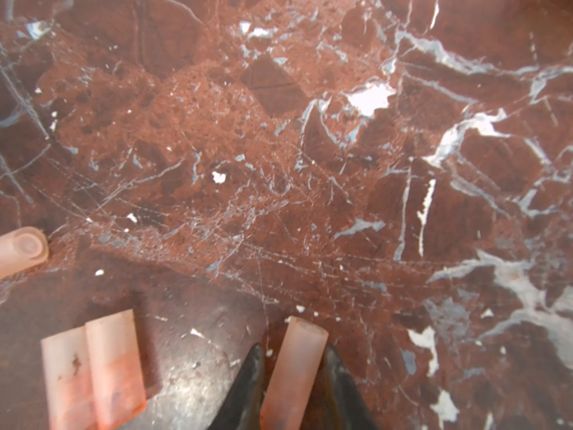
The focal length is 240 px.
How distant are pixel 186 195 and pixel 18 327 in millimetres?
89

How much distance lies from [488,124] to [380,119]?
0.159 feet

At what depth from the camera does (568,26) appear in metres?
0.11

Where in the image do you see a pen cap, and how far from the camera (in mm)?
(299,353), 94 mm

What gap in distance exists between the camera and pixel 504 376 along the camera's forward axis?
9.3 cm

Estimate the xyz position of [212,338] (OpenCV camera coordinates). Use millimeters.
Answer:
(-31, 48, 101)

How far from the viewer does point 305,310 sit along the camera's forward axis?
101 millimetres

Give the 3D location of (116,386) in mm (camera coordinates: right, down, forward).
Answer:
(-64, 60, 91)

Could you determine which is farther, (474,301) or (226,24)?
(226,24)

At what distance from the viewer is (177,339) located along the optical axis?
101mm

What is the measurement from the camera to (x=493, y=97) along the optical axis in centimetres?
11.1

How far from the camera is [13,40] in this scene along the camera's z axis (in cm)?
12.8

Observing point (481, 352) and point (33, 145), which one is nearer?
point (481, 352)

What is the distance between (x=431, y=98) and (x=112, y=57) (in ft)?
0.52

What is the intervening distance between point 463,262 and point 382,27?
4.32 inches

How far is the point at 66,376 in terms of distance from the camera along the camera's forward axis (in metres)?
0.09

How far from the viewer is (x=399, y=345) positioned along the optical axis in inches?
3.82
